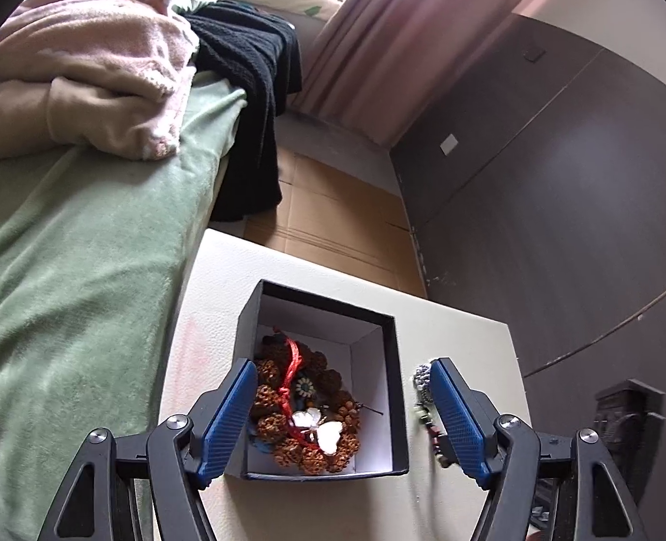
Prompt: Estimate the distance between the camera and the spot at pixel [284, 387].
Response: 15.0 cm.

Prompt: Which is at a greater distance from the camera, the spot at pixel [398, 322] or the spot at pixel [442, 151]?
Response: The spot at pixel [442, 151].

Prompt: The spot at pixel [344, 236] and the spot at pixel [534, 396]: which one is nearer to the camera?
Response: The spot at pixel [534, 396].

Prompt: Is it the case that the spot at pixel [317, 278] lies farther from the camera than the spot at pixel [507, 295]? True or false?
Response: False.

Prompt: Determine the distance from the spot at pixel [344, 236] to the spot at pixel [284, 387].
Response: 89.3 cm.

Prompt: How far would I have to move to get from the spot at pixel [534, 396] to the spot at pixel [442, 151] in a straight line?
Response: 104.8 cm.

